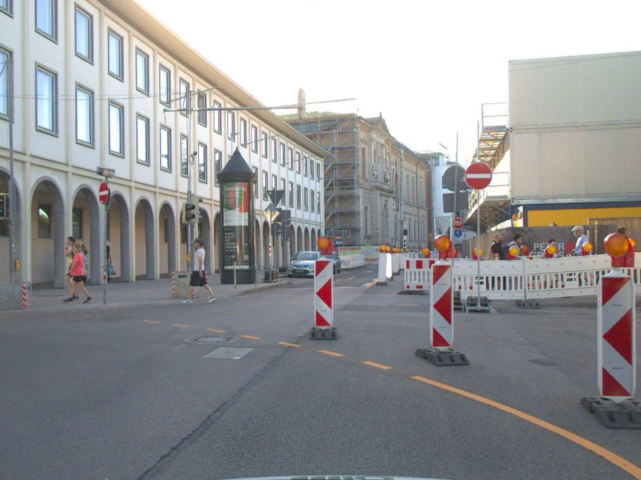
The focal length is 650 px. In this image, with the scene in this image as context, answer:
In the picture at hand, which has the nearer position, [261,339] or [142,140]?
[261,339]

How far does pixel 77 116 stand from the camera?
24336mm

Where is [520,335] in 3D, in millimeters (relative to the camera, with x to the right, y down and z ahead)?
(3215, 1460, 10465)

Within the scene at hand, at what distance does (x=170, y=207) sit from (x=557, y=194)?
61.0 ft

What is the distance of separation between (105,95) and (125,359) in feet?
66.6

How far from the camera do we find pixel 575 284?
52.0 ft

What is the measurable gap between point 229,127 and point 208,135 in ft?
17.2

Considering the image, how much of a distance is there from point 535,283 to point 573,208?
5.99 meters

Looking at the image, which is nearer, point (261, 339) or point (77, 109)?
point (261, 339)

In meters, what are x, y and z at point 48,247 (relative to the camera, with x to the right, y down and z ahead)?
(-11.88, 0.32, 28.06)

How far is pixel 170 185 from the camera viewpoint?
33.0 m

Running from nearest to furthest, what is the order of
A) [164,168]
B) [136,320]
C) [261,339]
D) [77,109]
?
[261,339], [136,320], [77,109], [164,168]

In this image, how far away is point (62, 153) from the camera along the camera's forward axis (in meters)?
23.2

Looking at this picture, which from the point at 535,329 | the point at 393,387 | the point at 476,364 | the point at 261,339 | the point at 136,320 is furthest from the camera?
the point at 136,320

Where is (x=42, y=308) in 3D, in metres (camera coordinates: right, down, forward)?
(-7.08, 1.67, 16.33)

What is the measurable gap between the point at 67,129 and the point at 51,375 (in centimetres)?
1806

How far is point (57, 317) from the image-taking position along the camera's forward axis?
1369cm

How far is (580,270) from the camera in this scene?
15.7m

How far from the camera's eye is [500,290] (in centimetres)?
1593

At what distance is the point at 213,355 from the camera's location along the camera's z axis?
28.4 feet

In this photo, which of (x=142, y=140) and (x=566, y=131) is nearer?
(x=566, y=131)

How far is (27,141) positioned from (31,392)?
16.3 metres

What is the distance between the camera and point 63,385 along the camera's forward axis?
272 inches
